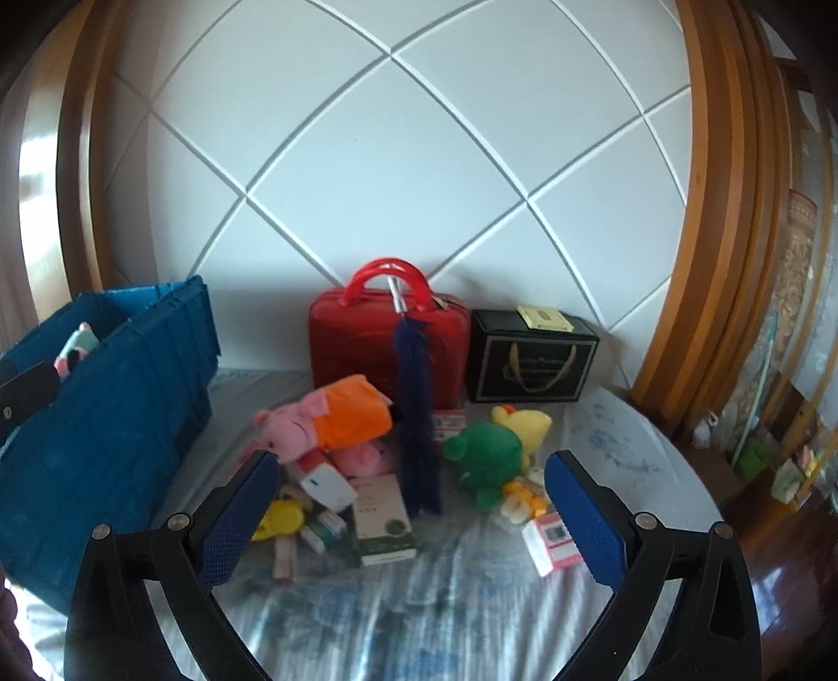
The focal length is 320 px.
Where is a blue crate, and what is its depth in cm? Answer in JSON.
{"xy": [138, 381], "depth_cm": 31.8}
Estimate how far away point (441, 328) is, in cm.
53.4
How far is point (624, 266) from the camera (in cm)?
66.1
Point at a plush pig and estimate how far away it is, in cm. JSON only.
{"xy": [347, 412], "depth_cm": 41.6}
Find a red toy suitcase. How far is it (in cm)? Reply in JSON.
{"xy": [353, 322], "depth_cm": 54.2}
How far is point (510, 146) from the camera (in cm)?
53.2
